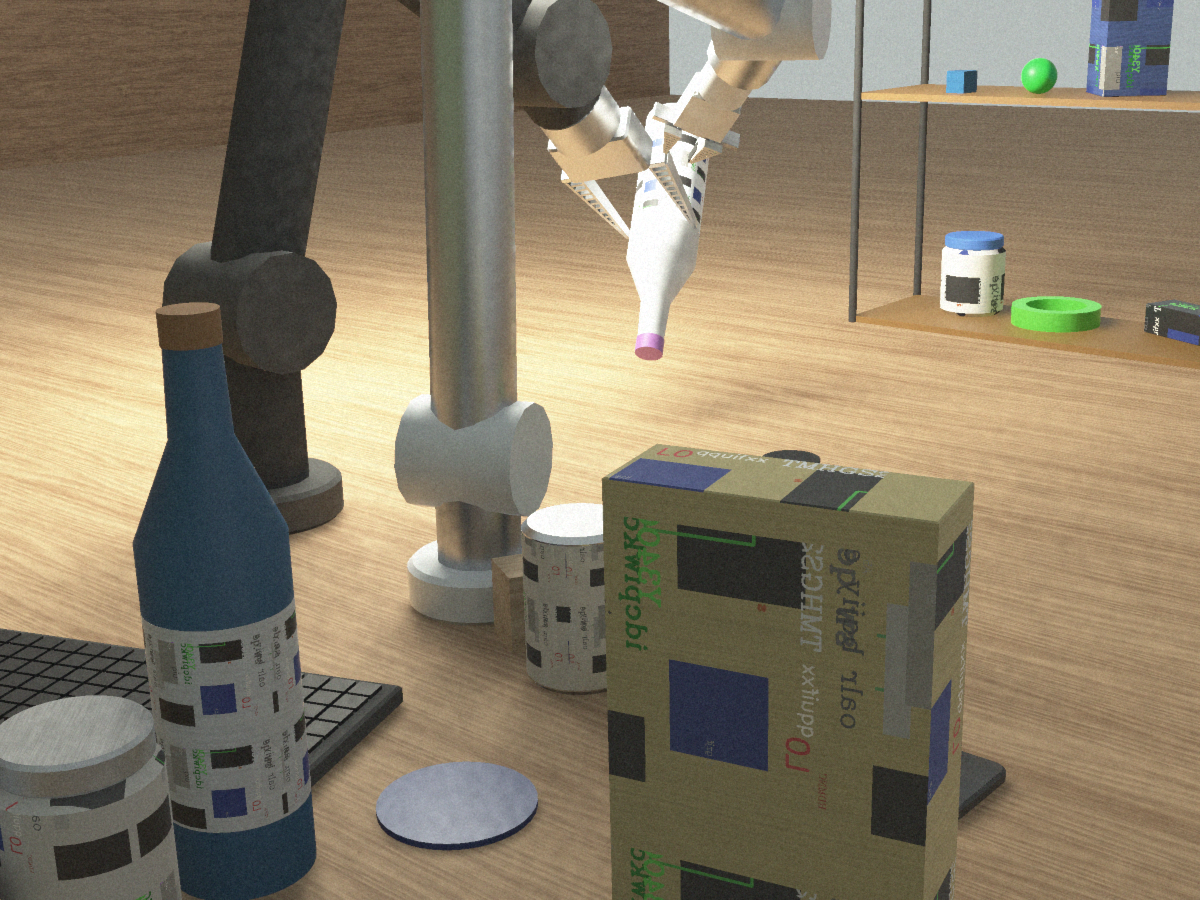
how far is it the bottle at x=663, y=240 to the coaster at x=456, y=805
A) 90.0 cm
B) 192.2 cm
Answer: A)
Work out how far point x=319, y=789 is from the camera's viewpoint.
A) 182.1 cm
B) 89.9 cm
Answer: B)
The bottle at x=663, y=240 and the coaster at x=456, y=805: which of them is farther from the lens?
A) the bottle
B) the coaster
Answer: A)
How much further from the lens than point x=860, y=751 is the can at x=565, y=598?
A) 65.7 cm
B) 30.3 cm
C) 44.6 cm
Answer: B)
